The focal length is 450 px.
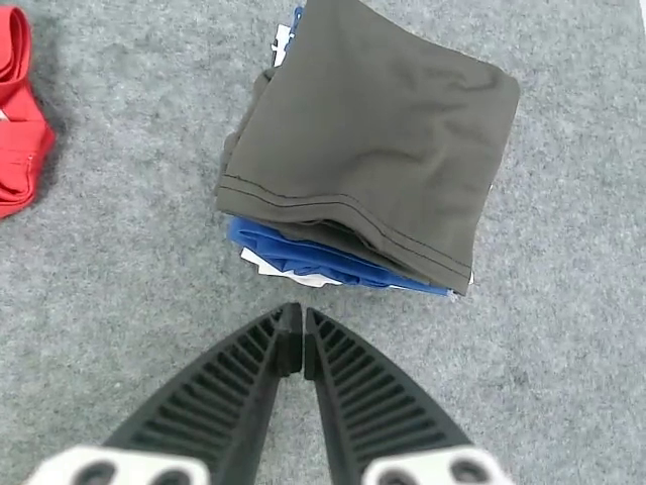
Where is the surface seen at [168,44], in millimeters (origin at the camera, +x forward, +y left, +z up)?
(296, 107, 128)

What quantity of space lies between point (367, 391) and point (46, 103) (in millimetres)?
273

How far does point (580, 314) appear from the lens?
1.230 ft

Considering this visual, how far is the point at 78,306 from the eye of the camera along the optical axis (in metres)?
0.26

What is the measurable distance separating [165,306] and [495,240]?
247 millimetres

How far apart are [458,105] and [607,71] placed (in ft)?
0.73

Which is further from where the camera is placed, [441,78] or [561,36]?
[561,36]

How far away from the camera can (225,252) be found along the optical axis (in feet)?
0.96

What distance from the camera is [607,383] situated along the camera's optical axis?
1.227 feet

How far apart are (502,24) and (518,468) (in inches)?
13.97

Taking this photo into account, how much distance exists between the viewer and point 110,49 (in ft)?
0.94

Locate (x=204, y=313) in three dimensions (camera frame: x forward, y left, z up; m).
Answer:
(0.284, 0.080, -0.044)

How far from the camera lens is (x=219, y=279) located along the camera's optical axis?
11.39 inches

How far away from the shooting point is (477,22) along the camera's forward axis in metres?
0.38

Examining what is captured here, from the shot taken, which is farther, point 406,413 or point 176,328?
point 176,328

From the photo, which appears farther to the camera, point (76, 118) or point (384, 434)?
point (76, 118)

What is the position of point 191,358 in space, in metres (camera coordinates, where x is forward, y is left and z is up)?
(0.278, 0.087, -0.070)

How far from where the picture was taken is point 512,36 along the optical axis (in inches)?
15.26

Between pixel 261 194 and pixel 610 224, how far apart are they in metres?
0.32

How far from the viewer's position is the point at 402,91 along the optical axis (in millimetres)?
291

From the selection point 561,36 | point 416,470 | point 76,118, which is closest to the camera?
point 416,470

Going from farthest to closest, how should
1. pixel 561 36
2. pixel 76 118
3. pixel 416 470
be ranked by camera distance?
pixel 561 36 > pixel 76 118 > pixel 416 470

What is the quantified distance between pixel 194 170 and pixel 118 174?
4.4 cm
